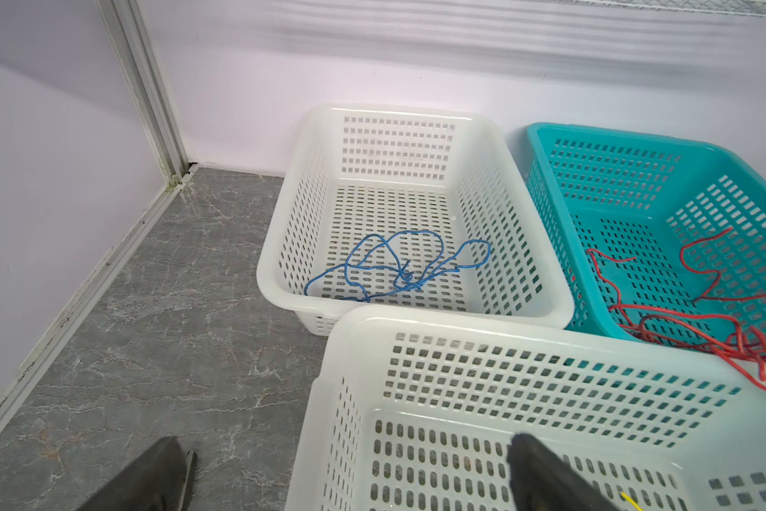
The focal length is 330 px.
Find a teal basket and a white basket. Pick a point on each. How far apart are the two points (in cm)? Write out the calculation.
Teal basket: pixel (632, 194), depth ≈ 48.6 cm
White basket: pixel (389, 170), depth ≈ 52.3 cm
Offset across the image ≈ 35.8 cm
Depth offset = 52.3 - 48.6 = 3.7 cm
Straight-line distance = √(offset across the image² + depth offset²) = √(35.8² + 3.7²) = 36.0 cm
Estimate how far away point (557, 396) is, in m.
0.263
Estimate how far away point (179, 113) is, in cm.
53.5
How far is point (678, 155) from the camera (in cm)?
44.9
